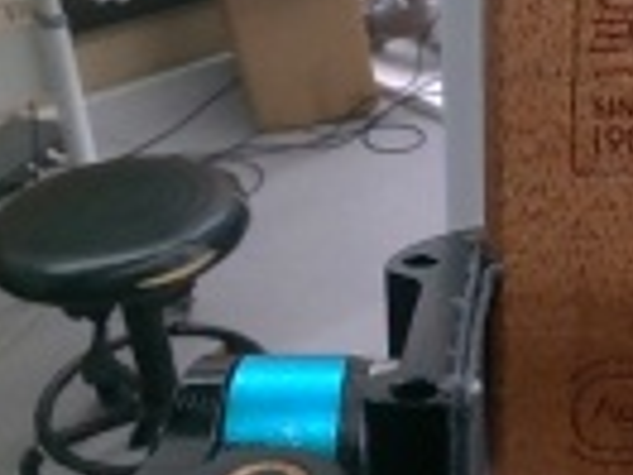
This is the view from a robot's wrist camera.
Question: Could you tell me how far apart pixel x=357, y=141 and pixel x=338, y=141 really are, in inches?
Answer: 1.7 inches

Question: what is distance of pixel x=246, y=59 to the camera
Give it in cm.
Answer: 240.8 centimetres

